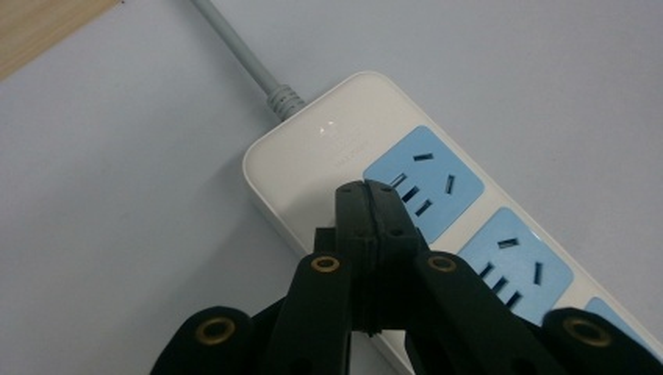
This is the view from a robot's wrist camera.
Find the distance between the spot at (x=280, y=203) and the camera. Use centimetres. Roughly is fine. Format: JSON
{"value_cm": 11}
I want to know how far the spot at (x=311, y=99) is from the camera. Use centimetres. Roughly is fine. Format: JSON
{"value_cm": 16}
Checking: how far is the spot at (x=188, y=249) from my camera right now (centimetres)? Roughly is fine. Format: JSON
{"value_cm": 13}
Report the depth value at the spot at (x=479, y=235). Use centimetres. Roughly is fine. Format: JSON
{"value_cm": 12}
